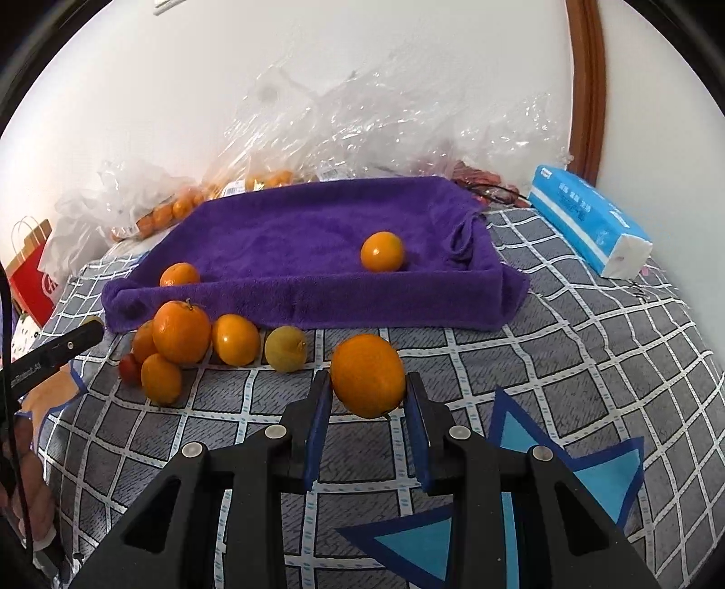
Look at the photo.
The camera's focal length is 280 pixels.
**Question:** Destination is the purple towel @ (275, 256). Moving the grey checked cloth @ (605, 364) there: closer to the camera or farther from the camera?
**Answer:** Farther.

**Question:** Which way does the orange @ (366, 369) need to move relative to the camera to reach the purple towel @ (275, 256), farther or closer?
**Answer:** Farther.

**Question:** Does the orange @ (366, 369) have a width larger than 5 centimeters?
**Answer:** Nope.

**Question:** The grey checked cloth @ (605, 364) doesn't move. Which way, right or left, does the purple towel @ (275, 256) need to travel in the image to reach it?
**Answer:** Right.

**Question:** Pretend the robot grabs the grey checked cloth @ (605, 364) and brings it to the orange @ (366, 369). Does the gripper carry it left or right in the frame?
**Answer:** Left.

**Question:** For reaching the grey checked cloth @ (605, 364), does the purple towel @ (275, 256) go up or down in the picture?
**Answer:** Down.

